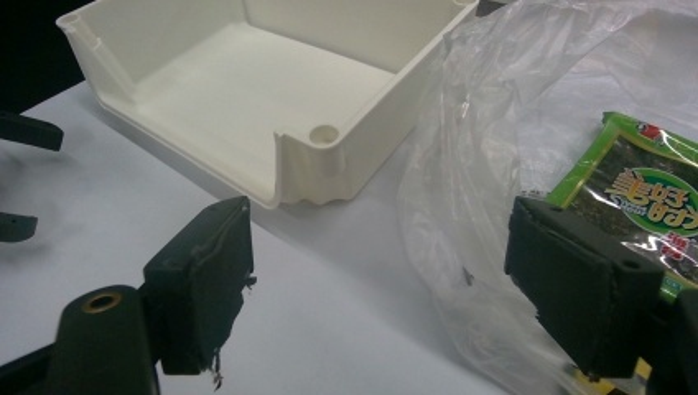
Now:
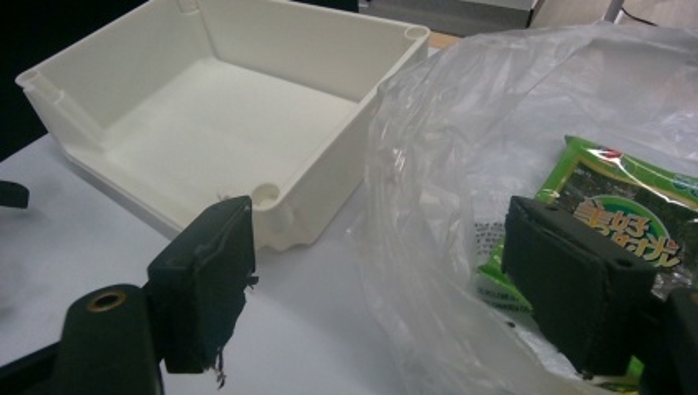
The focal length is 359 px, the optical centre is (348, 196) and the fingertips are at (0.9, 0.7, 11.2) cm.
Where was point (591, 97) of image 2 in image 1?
[634, 74]
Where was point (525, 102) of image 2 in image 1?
[563, 81]
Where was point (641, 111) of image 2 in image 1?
[682, 91]
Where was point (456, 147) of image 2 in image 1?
[515, 101]
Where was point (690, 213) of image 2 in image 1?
out of view
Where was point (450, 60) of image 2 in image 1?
[514, 15]
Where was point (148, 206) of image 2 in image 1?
[187, 154]
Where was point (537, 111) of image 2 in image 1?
[573, 90]
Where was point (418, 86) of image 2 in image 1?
[484, 37]
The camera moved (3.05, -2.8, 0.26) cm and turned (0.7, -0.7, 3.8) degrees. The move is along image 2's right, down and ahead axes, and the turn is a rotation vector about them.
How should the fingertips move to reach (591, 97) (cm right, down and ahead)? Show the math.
In image 1: (634, 74)
Lens distortion: small
With the camera's turn undone = (634, 74) rotated by (-0.7, 0.7, -3.8) degrees = (631, 59)
Parallax in x = 631 − 591 = 40 px
Pixels from centre = 631 − 348 = 283 px
Depth = (focal length × move right − pixels from centre × move ahead) / parallax = (359 × 3.05 − 283 × 0.26) / 40 = (1094.95 − 73.58) / 40 = 1021.37 / 40 = 25.5 cm
Right of the camera ≈ 17.5 cm
Down from the camera ≈ -7.1 cm
From the fingertips = (right, down, depth) − fingertips = (17.5, -7.1, 25.5) − (0.9, 0.7, 11.2) = (16.6, -7.8, 14.3) cm
Between the fingers? no
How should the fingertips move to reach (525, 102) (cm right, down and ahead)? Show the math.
In image 1: (563, 81)
Lens distortion: small
With the camera's turn undone = (563, 81) rotated by (-0.7, 0.7, -3.8) degrees = (560, 71)
Parallax in x = 560 − 525 = 35 px
Pixels from centre = 560 − 348 = 212 px
Depth = (focal length × move right − pixels from centre × move ahead) / parallax = (359 × 3.05 − 212 × 0.26) / 35 = (1094.95 − 55.12) / 35 = 1039.83 / 35 = 29.7 cm
Right of the camera ≈ 14.8 cm
Down from the camera ≈ -7.9 cm
From the fingertips = (right, down, depth) − fingertips = (14.8, -7.9, 29.7) − (0.9, 0.7, 11.2) = (13.9, -8.6, 18.5) cm
Between the fingers? no
